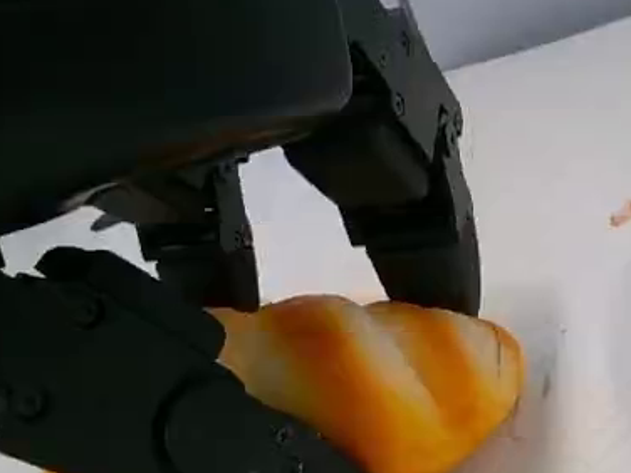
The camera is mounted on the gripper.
additional distance the point at (502, 146) beyond the point at (440, 339) = 15.5 cm
distance camera to the point at (576, 275) = 17.3 cm
the point at (568, 138) depth = 25.8 cm
the point at (552, 61) camera distance = 36.1 cm
viewer distance to the point at (611, 64) = 31.5 cm
camera range to the point at (346, 267) = 24.2 cm
true distance the point at (552, 61) to the point at (346, 267) = 20.0 cm
